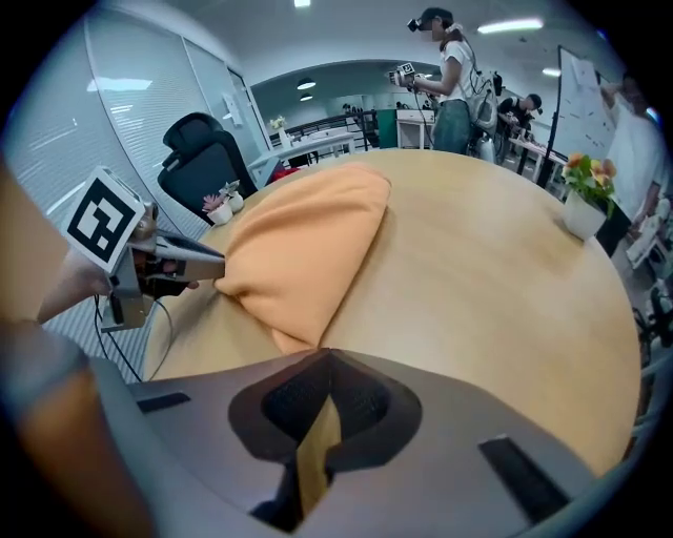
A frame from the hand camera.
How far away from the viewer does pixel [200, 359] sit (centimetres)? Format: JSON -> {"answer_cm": 13.3}
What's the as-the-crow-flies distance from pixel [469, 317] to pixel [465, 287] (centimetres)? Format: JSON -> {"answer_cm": 2.8}
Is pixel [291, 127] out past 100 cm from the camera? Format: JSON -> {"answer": true}
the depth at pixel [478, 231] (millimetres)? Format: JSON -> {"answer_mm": 147}
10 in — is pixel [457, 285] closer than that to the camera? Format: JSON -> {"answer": true}
